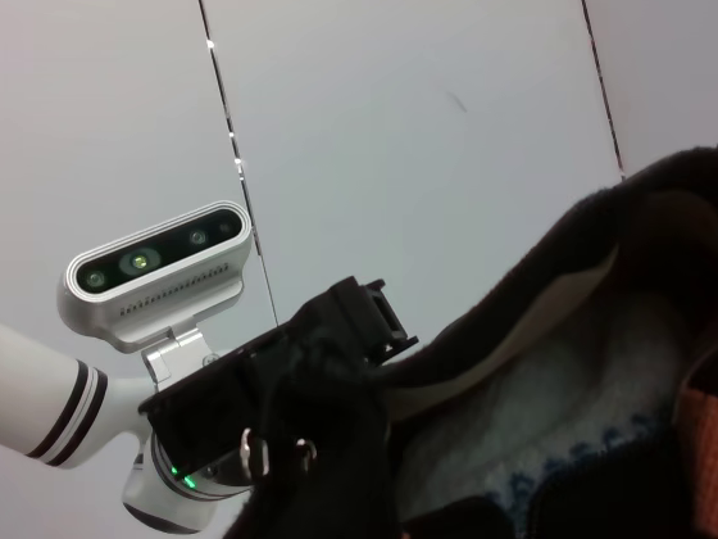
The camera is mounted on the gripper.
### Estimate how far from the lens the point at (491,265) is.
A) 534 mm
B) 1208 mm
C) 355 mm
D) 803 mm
D) 803 mm

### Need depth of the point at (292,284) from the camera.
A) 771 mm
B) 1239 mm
A) 771 mm

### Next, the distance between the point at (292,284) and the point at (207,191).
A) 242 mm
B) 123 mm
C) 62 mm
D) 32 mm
B) 123 mm

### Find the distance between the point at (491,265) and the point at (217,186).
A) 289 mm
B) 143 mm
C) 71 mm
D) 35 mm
A) 289 mm

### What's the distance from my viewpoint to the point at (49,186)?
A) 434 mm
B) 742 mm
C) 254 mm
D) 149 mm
B) 742 mm

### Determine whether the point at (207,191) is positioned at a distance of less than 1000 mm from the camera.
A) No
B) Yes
B) Yes

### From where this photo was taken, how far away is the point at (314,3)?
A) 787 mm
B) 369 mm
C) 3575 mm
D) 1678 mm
A) 787 mm

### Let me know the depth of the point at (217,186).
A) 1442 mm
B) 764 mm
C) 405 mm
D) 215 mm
B) 764 mm

